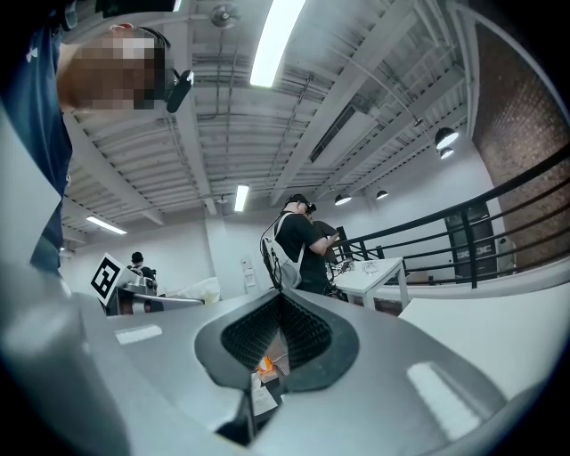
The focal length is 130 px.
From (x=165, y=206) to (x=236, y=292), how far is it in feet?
10.042

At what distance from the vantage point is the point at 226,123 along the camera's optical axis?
5.207ft

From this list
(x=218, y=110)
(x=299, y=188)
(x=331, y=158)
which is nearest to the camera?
(x=218, y=110)

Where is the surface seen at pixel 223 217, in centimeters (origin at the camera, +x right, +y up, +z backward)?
(-179.4, 16.4, -379.1)

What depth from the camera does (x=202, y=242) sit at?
3.507 m

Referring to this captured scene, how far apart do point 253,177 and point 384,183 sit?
16.606 feet

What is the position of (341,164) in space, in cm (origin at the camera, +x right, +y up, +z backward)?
(167.9, 171.2, -355.2)

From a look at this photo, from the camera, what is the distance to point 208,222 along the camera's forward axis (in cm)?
362.1

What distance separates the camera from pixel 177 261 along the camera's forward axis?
10.254ft

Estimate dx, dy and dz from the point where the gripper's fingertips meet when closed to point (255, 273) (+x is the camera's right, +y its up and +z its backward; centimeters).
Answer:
(-79.2, -136.7, -349.4)

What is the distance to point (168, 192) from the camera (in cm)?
252.9

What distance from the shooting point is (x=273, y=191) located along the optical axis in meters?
3.968

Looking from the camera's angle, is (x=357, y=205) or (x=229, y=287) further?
(x=357, y=205)

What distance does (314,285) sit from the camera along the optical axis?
87.4 centimetres

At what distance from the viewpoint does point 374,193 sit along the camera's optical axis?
16.299 ft

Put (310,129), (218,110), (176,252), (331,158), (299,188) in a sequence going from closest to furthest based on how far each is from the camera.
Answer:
(218,110) < (310,129) < (331,158) < (176,252) < (299,188)

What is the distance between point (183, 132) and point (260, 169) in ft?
6.080

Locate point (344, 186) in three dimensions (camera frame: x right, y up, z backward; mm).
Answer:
(2427, 1473, -5036)

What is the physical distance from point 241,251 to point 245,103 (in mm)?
3402

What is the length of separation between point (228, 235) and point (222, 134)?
270.4 centimetres

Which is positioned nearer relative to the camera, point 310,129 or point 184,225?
point 310,129

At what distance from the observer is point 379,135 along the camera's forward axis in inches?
94.22

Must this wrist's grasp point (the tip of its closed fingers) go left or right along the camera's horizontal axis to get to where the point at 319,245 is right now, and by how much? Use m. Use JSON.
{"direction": "right", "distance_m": 0.240}

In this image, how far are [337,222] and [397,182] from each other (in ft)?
9.461

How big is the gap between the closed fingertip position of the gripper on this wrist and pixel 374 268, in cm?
113.3

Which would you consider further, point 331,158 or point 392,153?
point 392,153

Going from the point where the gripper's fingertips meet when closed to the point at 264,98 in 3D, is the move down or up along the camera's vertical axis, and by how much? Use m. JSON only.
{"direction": "up", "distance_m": 1.691}
